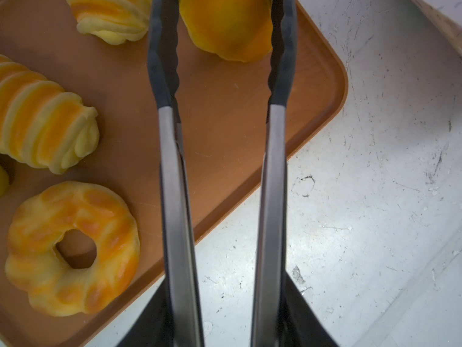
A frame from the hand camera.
With the camera turning leftward, would whatever is at the centre of the current view leave the shot earlier or later than the brown tray at x=15, y=18?
[A] later
[B] earlier
-> B
Using clock directions with 12 straight ahead, is the brown tray at x=15, y=18 nearer 9 o'clock or 3 o'clock for someone behind the camera facing the same way?
[A] 9 o'clock
[B] 3 o'clock
-> A
If the shorter ridged loaf at x=9, y=110 slid sideways at a constant speed, which way, left or right, would get it out of the photo sooner?
[A] left
[B] right
-> A
